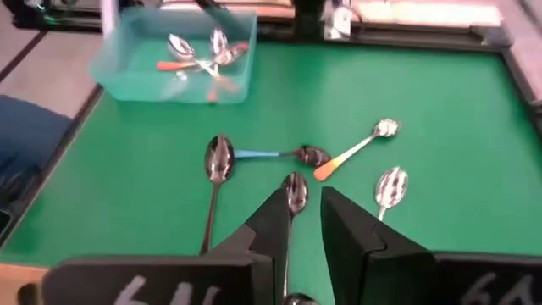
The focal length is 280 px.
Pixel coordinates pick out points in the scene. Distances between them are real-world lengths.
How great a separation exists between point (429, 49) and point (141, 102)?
21.79 inches

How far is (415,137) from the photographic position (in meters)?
0.426

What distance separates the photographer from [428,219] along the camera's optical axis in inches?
14.02

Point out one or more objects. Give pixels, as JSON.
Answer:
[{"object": "loose spoons", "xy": [291, 190]}]

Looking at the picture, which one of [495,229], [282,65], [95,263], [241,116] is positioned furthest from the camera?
[282,65]

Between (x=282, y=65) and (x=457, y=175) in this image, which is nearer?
(x=457, y=175)

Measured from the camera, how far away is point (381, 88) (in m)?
0.483

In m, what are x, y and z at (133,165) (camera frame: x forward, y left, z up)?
(0.407, 0.211, -0.018)

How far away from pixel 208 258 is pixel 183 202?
362mm

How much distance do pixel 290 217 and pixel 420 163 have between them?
0.689 feet

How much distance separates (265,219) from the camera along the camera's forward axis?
2.95 inches

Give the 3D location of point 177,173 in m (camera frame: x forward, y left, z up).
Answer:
(0.398, 0.141, -0.029)

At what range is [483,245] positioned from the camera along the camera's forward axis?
336 millimetres

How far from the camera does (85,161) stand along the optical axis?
16.23 inches

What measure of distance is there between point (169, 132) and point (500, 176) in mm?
496

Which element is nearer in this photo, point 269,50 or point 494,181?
point 494,181

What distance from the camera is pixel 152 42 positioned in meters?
0.558

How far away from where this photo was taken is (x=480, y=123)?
0.438m
